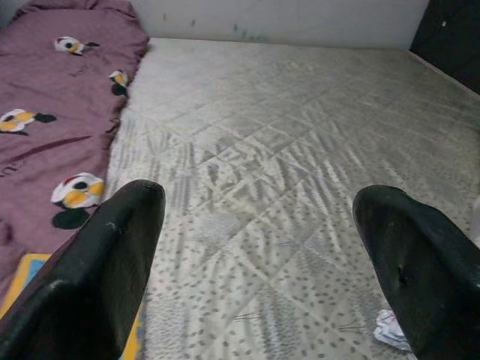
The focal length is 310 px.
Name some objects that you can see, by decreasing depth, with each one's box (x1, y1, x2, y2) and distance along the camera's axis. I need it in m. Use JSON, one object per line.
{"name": "purple blanket", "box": [0, 0, 148, 300], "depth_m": 0.929}
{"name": "yellow and blue book", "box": [0, 254, 145, 360], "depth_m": 0.415}

